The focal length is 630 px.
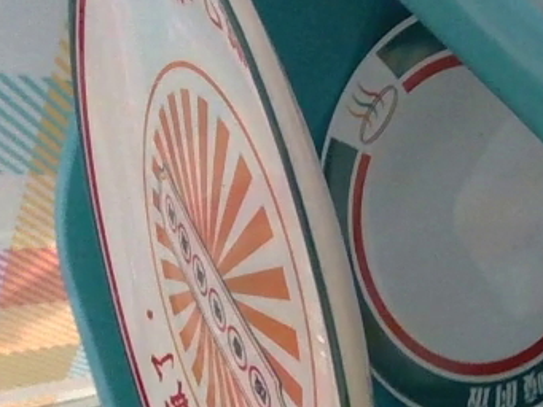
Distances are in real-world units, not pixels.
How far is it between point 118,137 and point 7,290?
0.406 meters

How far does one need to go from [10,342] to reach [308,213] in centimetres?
61.3

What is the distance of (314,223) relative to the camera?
0.250 feet

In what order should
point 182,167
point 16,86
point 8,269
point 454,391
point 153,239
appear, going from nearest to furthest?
point 182,167 < point 153,239 < point 454,391 < point 16,86 < point 8,269

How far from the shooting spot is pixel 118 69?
0.587 ft

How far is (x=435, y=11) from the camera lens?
0.114 m

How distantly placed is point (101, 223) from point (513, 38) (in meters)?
0.161

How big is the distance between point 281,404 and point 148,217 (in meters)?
0.076

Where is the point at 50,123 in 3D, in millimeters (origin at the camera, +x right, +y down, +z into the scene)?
(-139, -51, 421)

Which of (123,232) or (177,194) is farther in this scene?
(123,232)

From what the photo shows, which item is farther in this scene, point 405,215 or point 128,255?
point 405,215

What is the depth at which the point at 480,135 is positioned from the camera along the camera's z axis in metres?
0.284

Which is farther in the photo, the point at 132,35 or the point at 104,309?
the point at 104,309

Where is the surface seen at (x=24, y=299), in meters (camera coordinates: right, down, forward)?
(-0.212, 0.084, 0.572)

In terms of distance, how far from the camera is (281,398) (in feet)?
0.469

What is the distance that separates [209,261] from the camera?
6.41 inches

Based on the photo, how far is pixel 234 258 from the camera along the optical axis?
148 millimetres

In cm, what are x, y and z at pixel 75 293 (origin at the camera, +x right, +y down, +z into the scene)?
(-8.6, 4.0, 29.0)

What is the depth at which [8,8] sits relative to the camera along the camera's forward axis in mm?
348

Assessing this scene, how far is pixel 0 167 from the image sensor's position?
438 millimetres

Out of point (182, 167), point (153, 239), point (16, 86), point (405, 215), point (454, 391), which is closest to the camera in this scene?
point (182, 167)

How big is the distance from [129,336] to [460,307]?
0.486 ft

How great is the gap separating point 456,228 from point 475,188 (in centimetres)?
2.2
